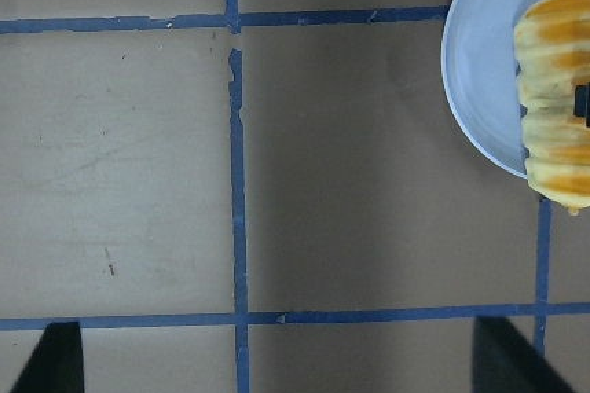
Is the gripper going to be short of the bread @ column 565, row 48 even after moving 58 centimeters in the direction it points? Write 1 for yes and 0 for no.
0

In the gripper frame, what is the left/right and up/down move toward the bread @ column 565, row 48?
right 21.9 centimeters / up 6.5 centimeters

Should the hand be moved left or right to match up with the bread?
right

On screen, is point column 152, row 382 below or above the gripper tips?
below

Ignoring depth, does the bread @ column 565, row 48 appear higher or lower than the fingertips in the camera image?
higher

